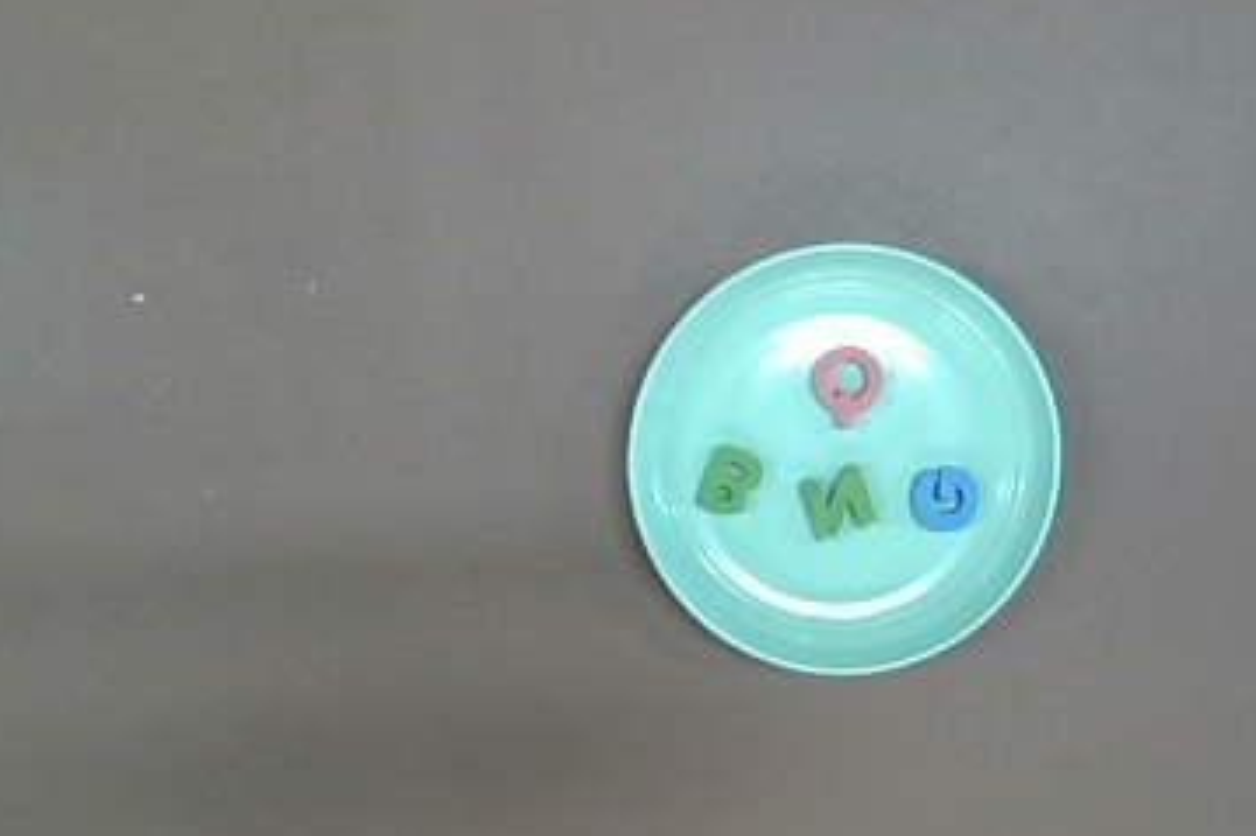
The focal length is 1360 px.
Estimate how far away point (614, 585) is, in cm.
65.1
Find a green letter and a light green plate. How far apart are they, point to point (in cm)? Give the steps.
Green letter: at (848, 498), depth ≈ 63.8 cm
Light green plate: at (848, 428), depth ≈ 63.5 cm
Difference across the image ≈ 3.3 cm
Depth difference = 63.8 - 63.5 = 0.3 cm
Straight-line distance = √(difference across the image² + depth difference²) = √(3.3² + 0.3²) = 3.3 cm
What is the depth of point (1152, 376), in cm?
63.8
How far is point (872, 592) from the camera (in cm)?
64.4
